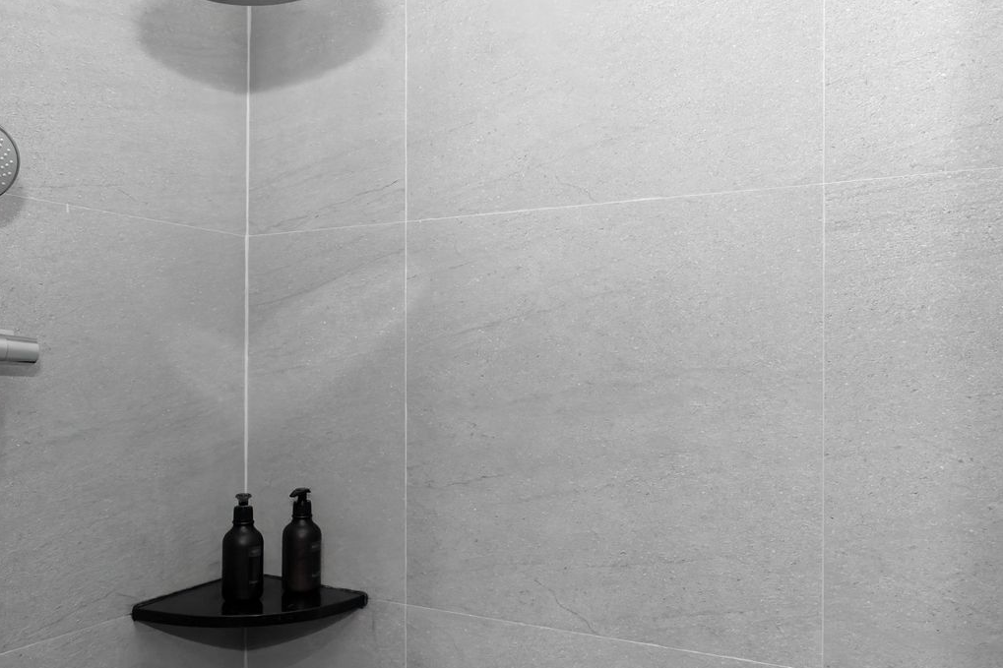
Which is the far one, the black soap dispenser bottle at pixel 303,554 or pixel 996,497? The black soap dispenser bottle at pixel 303,554 lies farther out.
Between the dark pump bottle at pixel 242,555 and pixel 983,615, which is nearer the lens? That would be pixel 983,615.
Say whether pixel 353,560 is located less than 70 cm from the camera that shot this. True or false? false
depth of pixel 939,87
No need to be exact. Depth: 111 cm.
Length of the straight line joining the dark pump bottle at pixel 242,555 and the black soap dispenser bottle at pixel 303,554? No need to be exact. 8 cm
